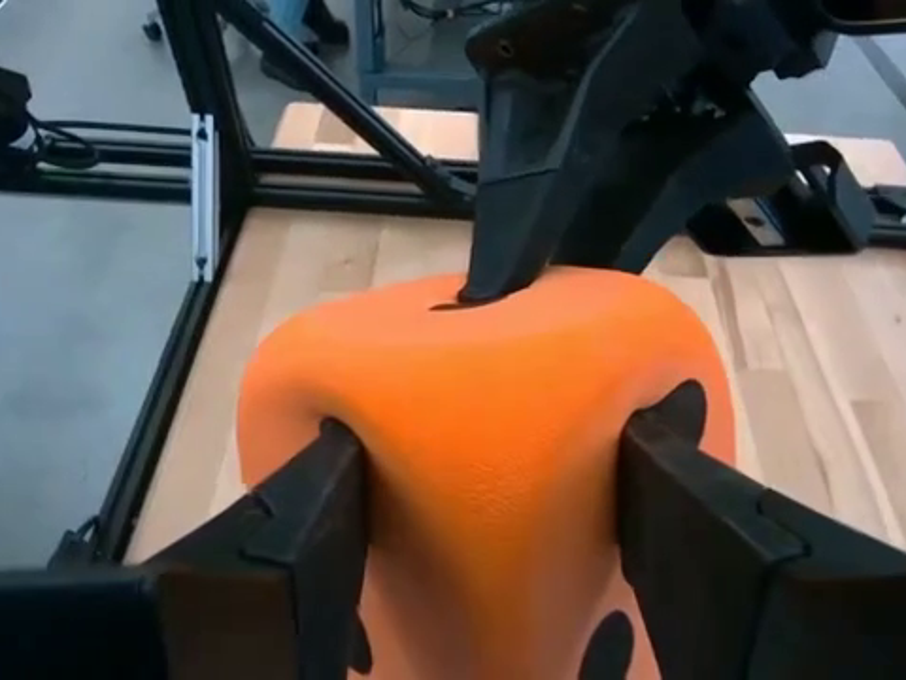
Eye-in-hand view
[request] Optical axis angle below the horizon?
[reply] 55°.
